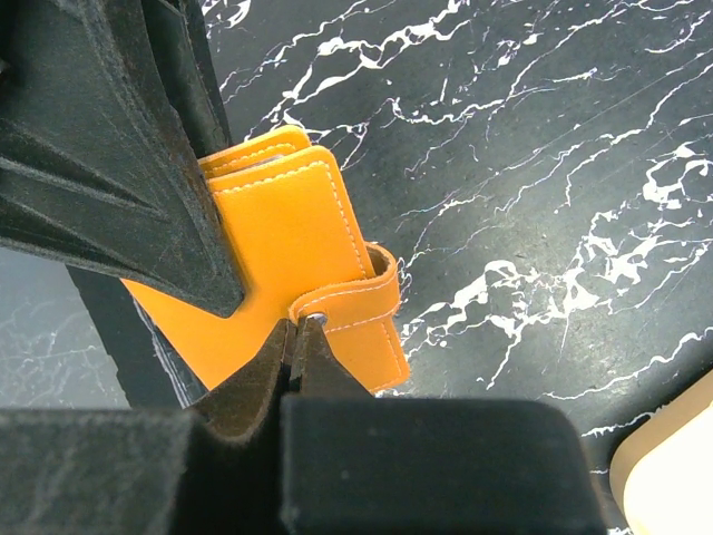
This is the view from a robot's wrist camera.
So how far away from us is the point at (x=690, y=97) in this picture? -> It's about 324 mm away.
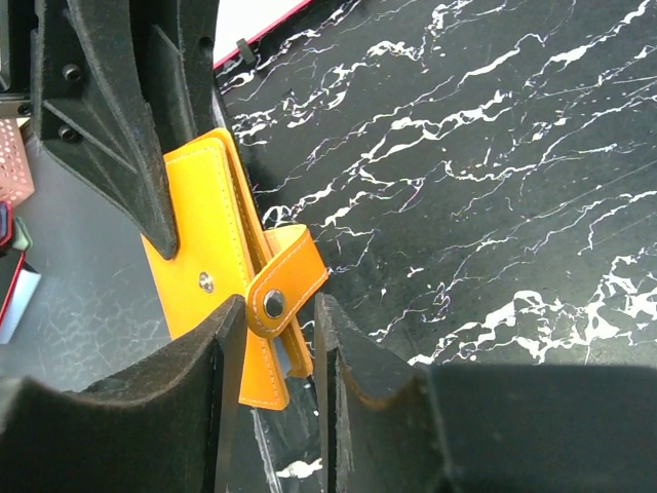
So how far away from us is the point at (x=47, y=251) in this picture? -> It's about 667 mm away.
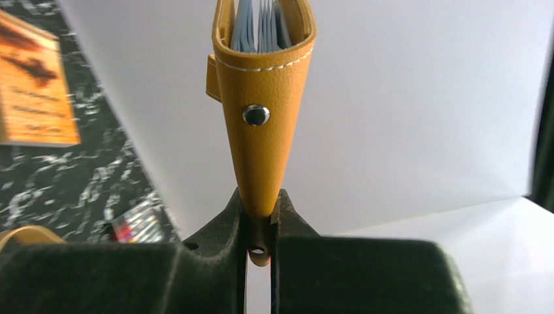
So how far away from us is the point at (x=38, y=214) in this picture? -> It's about 373 mm away.
